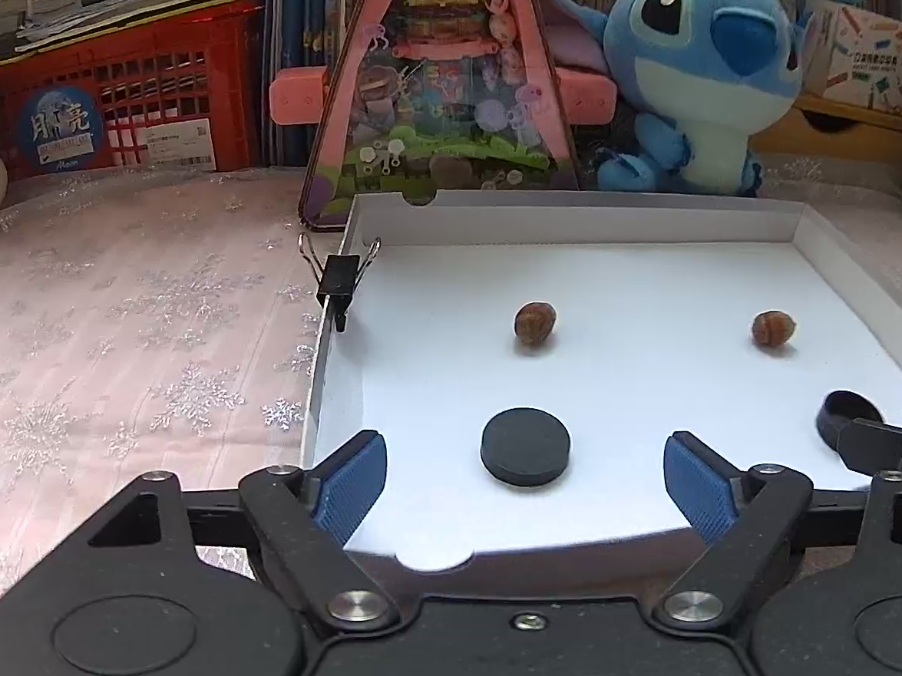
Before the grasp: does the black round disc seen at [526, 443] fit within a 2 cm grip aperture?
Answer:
no
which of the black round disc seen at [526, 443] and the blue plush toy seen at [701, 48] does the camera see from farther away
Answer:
Between the black round disc seen at [526, 443] and the blue plush toy seen at [701, 48], the greater distance from the camera belongs to the blue plush toy.
